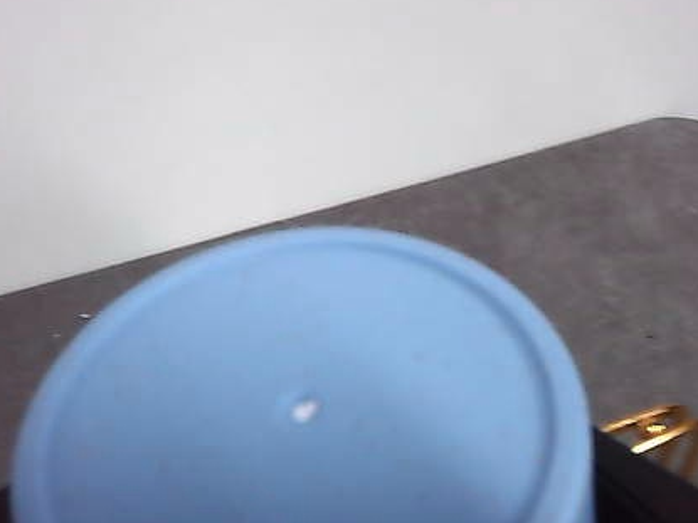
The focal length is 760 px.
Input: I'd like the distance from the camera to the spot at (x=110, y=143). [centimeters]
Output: approx. 60.3cm
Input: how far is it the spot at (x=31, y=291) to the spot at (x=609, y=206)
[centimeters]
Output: approx. 54.6cm
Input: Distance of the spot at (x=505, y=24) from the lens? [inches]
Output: approx. 28.8in
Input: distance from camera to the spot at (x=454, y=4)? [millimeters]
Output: approx. 692mm
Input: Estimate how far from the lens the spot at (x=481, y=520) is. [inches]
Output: approx. 2.5in
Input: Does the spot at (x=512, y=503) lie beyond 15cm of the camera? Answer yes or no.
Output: no
